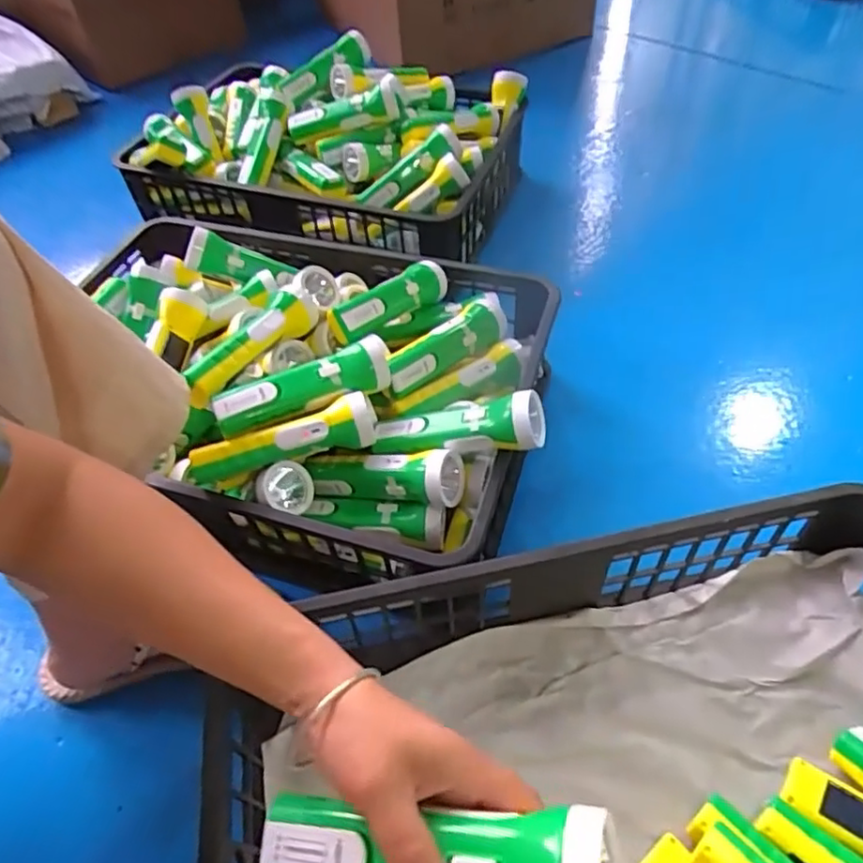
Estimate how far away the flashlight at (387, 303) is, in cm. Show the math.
Edge pixels: (329, 328), (445, 274)
Actual span ≈ 15.1 cm
Span in pixels = √((445 − 329)² + (328 − 274)²) = 128 px
Focal length ≈ 630 px
Distance = focal length × actual span / span in pixels = 630 × 15.1 / 128 = 74.3 cm
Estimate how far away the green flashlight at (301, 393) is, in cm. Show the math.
Edge pixels: (215, 422), (390, 356)
Actual span ≈ 18.1 cm
Span in pixels = √((390 − 215)² + (422 − 356)²) = 187 px
Distance = focal length × actual span / span in pixels = 630 × 18.1 / 187 = 61.0 cm
